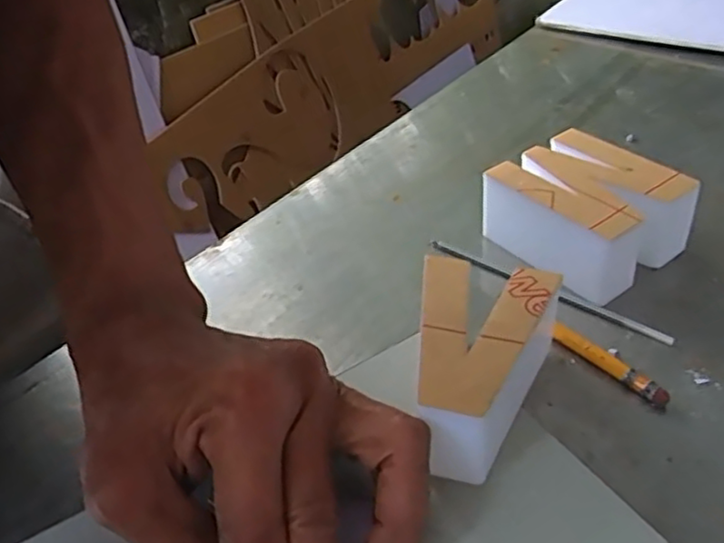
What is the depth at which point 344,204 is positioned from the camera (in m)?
0.419

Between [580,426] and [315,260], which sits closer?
[580,426]

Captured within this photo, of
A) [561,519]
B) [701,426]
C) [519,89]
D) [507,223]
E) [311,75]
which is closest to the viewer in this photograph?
[561,519]

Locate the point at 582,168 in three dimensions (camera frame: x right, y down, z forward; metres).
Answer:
(0.115, -0.054, 0.343)

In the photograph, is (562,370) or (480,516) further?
(562,370)

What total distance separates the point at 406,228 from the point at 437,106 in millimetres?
145

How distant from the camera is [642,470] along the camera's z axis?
0.252m

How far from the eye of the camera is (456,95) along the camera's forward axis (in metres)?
0.510

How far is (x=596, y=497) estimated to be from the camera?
0.797 ft

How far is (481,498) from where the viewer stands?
249 millimetres

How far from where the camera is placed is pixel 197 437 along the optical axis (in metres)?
0.215

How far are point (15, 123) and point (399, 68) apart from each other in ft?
4.361

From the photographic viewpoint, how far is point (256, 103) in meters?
1.234

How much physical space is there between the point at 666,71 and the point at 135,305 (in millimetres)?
473

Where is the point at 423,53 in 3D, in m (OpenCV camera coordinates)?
(0.150, -0.528, 1.607)

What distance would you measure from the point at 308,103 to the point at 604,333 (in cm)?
109.0

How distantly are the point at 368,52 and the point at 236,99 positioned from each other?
37.4cm

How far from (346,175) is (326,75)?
38.06 inches

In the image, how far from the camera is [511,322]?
0.259 metres

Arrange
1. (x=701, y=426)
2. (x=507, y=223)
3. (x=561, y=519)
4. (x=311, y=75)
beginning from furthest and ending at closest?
(x=311, y=75) > (x=507, y=223) > (x=701, y=426) > (x=561, y=519)

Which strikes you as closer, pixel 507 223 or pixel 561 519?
pixel 561 519

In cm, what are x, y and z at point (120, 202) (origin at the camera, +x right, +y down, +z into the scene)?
(-9.9, -2.8, 28.3)

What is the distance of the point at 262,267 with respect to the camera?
0.378 m
